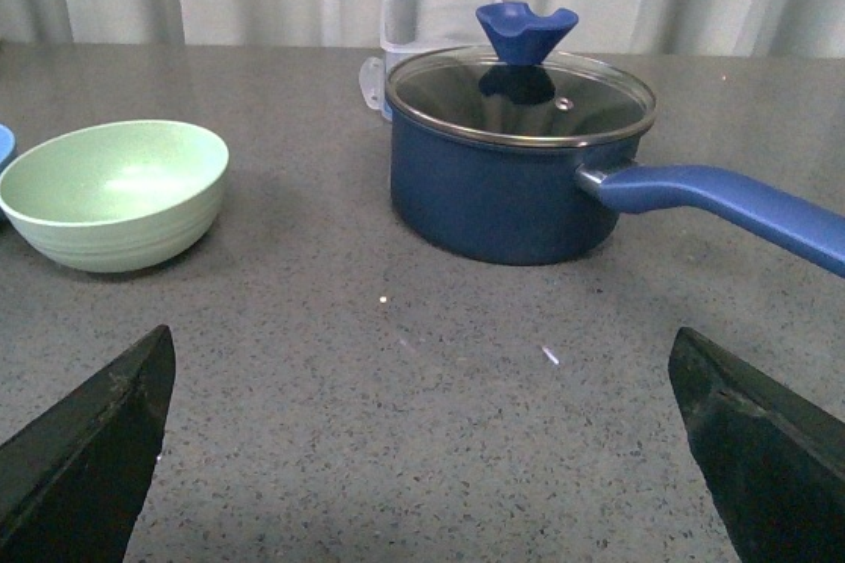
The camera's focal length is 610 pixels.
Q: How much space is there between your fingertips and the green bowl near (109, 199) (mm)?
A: 376 mm
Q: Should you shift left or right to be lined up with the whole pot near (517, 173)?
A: Right
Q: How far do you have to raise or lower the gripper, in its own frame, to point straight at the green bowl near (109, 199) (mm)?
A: 139 mm down
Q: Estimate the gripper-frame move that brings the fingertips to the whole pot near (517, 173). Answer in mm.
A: 79 mm right, then 84 mm down, then 228 mm forward
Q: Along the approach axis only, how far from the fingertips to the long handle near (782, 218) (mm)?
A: 138 mm
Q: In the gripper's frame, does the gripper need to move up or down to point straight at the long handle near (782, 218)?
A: Down
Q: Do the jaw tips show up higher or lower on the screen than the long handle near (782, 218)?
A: Lower
